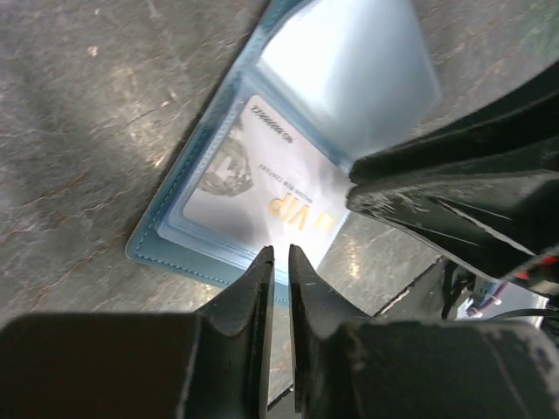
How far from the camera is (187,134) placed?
0.129m

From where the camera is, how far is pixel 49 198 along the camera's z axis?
0.108 meters

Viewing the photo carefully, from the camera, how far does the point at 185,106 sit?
4.94 inches

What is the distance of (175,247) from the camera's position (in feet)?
0.455

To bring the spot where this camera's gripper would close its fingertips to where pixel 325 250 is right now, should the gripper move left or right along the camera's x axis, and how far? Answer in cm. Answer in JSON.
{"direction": "right", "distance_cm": 2.4}

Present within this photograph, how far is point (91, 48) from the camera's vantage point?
10.2 centimetres

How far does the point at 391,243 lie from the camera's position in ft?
0.828

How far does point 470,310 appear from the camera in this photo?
1.394ft

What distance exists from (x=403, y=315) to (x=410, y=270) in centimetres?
4.8

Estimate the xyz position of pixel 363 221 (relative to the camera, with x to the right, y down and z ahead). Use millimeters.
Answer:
(51, 7, 220)

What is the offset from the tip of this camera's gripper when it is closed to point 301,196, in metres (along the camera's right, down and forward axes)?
(0.010, -0.026, 0.013)

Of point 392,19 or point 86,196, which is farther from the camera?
point 392,19

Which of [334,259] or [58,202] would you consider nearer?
[58,202]

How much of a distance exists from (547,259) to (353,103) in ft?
0.374

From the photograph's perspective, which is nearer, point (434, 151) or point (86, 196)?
point (86, 196)

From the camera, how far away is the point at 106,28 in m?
0.103

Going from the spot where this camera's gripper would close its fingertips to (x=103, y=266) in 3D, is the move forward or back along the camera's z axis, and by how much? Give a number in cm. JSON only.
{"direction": "back", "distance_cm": 2.3}

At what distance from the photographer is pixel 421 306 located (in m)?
0.323

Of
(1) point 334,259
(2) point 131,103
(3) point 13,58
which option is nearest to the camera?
(3) point 13,58

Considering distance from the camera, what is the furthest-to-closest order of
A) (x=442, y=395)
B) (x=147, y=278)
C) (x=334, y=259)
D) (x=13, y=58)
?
(x=334, y=259) > (x=147, y=278) > (x=13, y=58) > (x=442, y=395)

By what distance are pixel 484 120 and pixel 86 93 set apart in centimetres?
15.1

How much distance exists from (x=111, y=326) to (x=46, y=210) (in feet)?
0.315

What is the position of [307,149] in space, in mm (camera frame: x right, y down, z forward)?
(10, -28, 156)

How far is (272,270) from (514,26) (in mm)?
282

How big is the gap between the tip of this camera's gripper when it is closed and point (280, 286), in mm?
43

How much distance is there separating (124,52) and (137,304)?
9.5 centimetres

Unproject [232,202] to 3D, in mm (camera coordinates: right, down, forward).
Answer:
(-21, -3, 141)
